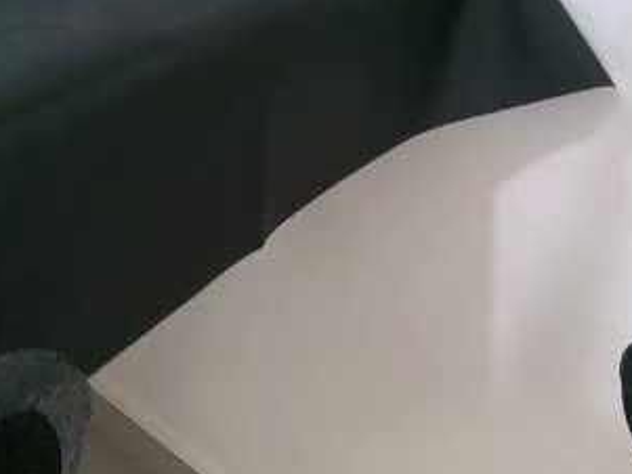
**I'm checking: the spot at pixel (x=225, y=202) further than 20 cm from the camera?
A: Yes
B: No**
A

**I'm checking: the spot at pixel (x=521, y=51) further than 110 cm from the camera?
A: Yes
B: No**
B

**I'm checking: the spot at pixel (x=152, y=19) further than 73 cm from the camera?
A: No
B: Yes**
A

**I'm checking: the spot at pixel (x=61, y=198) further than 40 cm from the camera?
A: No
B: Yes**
A

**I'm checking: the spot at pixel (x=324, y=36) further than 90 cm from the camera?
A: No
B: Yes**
A

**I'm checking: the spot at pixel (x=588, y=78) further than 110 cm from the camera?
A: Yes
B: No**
B

